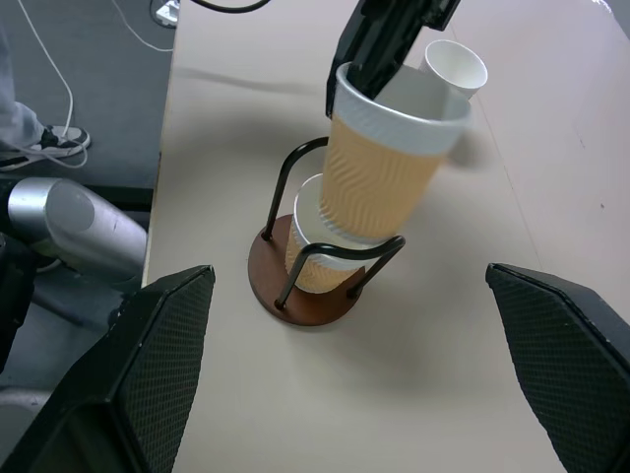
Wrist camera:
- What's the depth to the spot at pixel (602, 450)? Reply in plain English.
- The camera is separated from the spot at pixel (602, 450) by 6.4 cm.
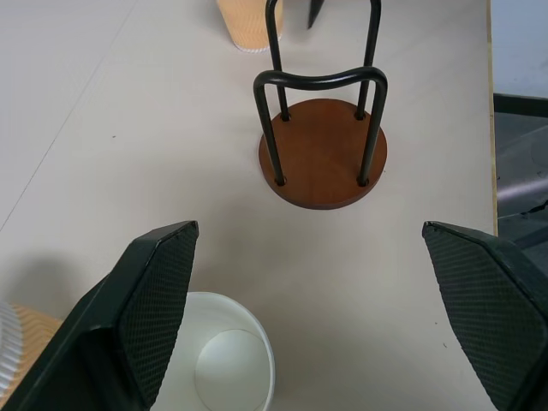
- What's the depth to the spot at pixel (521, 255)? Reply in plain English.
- The camera is separated from the spot at pixel (521, 255) by 7.1 cm.
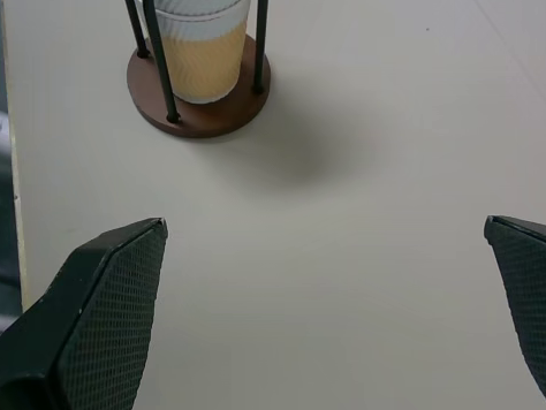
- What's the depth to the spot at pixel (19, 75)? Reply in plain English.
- The camera is separated from the spot at pixel (19, 75) by 31.1 cm.
